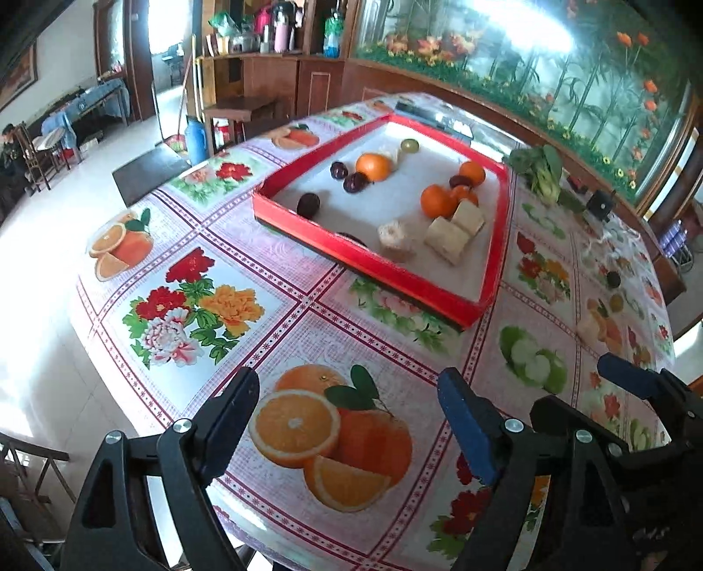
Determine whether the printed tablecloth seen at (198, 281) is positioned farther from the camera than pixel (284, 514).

yes

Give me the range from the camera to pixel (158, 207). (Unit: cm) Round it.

I'd say 20 cm.

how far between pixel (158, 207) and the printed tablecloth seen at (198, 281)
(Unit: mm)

My estimate is 110 mm.

